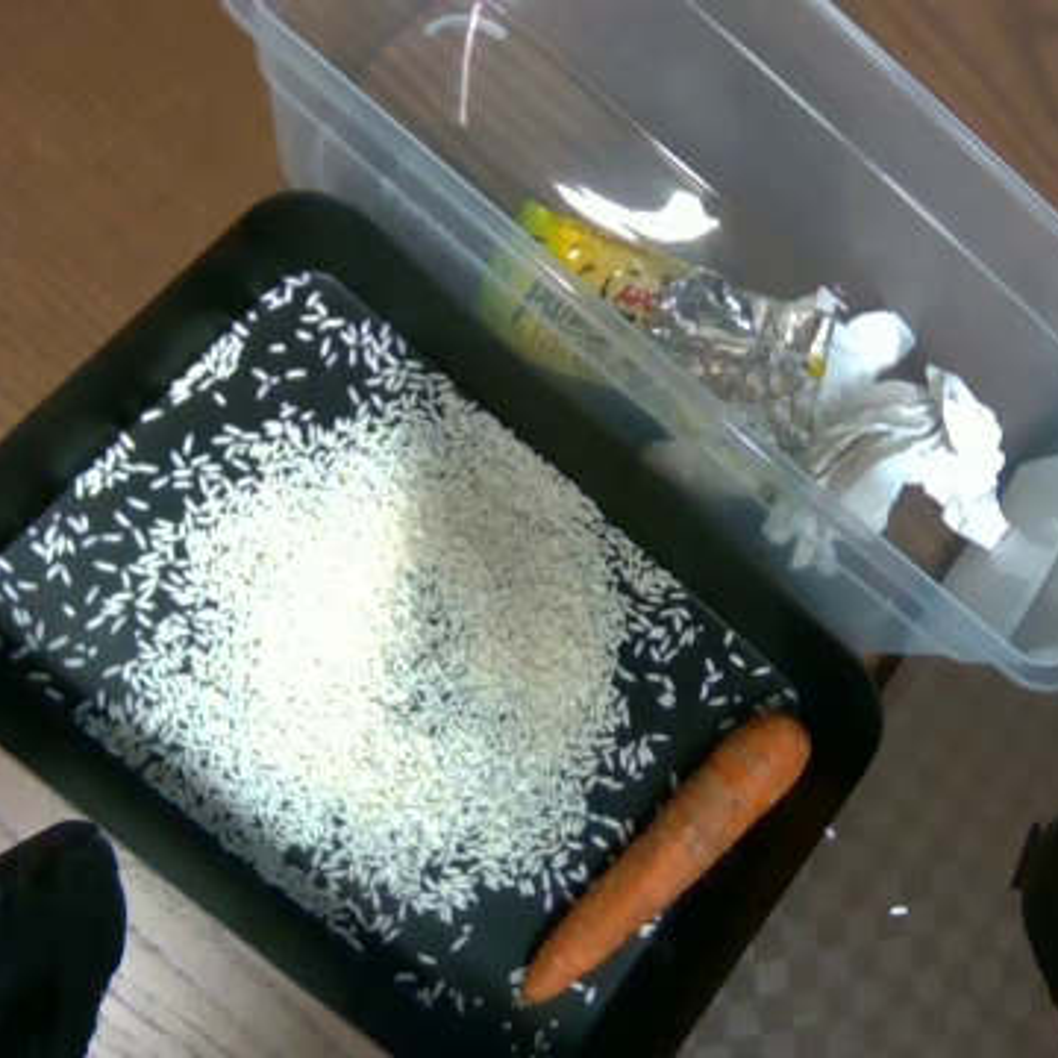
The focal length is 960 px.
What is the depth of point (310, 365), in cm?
33.1
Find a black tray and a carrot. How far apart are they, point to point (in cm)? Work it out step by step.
Black tray: at (301, 233), depth ≈ 32.0 cm
Carrot: at (745, 777), depth ≈ 32.1 cm
Difference in the image plane ≈ 23.6 cm
Depth difference = 32.1 - 32.0 = 0.1 cm
Straight-line distance = sqrt(difference in the image plane^2 + depth difference^2) = sqrt(23.6^2 + 0.1^2) = 23.6 cm
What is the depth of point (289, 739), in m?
0.311
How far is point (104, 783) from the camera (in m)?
0.292
